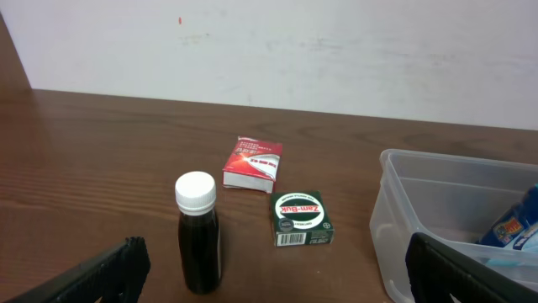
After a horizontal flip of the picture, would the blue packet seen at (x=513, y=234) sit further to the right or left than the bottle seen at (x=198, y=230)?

Left

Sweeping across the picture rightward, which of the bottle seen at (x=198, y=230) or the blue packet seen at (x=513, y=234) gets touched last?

The blue packet

